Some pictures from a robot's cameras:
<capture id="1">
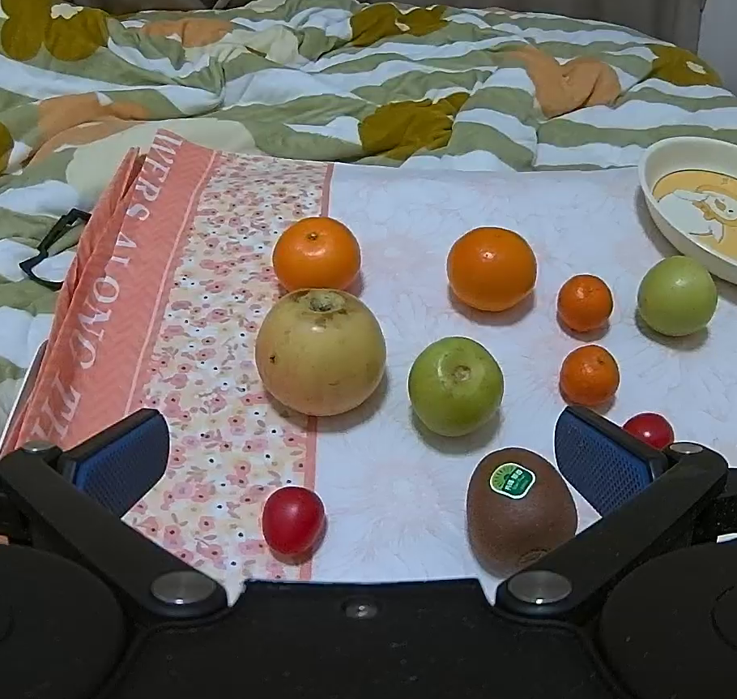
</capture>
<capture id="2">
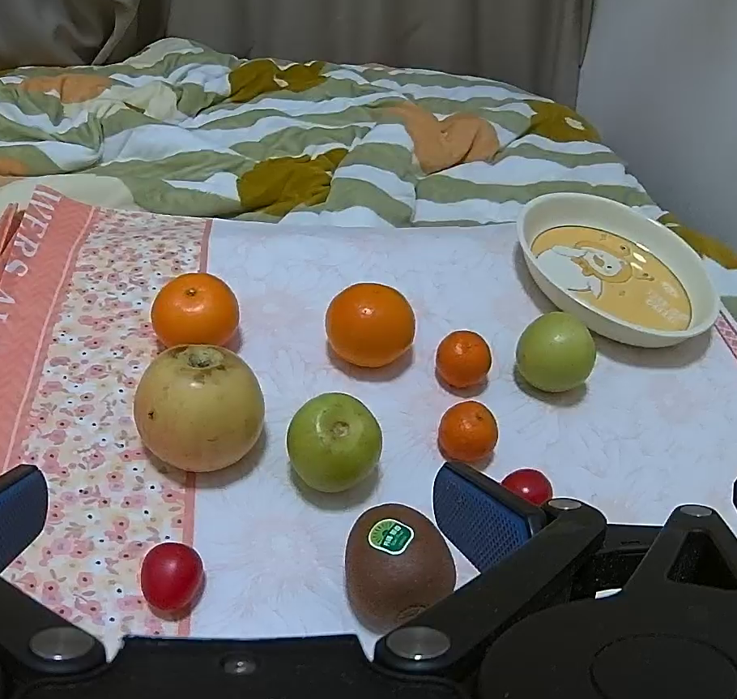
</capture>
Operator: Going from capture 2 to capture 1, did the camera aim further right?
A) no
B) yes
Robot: A
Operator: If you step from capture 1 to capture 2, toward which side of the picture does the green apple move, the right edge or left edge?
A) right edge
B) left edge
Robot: B
